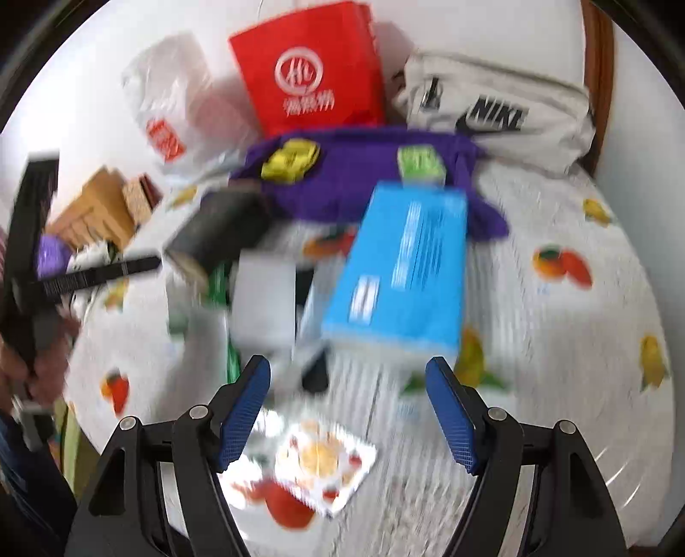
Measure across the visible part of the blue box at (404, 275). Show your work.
Physical span ≈ 8.3 cm
Opposite edges: (344, 269), (463, 282)
Apparent span = √((463 − 344)² + (282 − 269)²) = 120 px
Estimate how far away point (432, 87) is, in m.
0.309
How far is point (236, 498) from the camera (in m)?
0.148
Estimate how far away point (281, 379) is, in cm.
18.3
